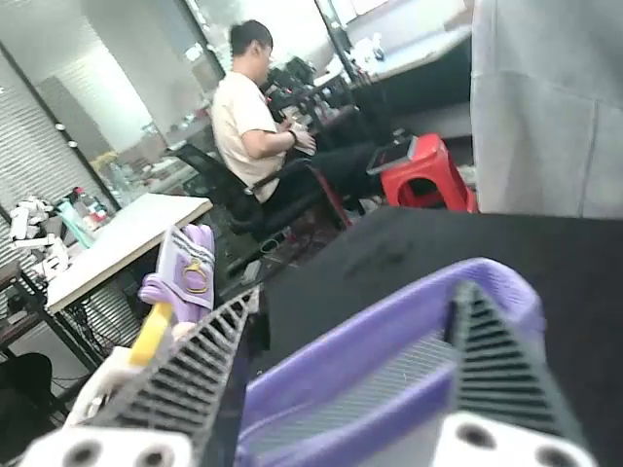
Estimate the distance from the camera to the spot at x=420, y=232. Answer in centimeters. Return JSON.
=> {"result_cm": 56.9}
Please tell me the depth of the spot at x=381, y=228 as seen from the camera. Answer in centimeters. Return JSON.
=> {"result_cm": 62.4}
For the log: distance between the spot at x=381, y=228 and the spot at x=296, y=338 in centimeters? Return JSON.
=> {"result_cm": 20.7}
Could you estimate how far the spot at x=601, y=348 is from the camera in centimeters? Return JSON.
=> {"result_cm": 32.3}
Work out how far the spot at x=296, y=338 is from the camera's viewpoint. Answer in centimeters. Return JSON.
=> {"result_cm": 51.0}
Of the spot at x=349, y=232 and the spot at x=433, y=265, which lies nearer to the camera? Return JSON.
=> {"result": "spot at x=433, y=265"}
